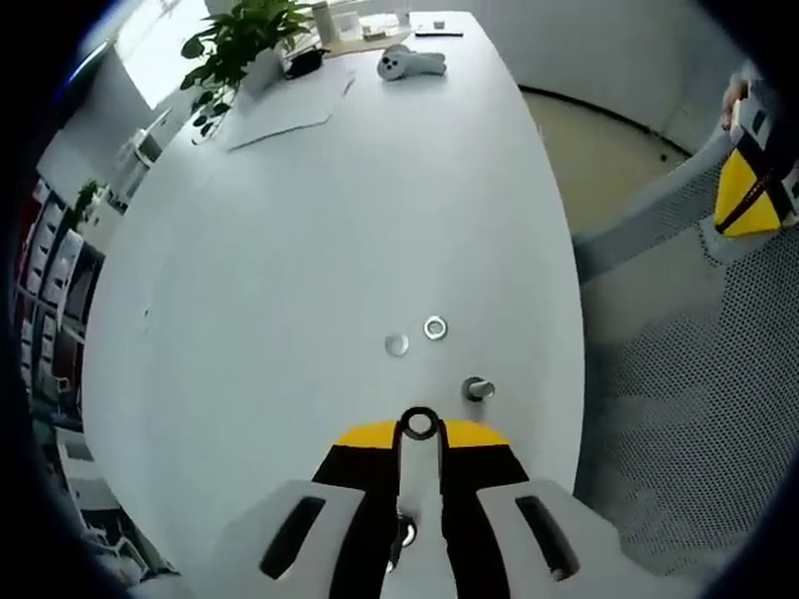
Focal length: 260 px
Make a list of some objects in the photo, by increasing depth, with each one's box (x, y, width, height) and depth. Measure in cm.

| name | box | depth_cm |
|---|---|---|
| metal bolt | [462, 377, 34, 25] | 18.9 |
| white paper sheet | [223, 61, 132, 89] | 38.0 |

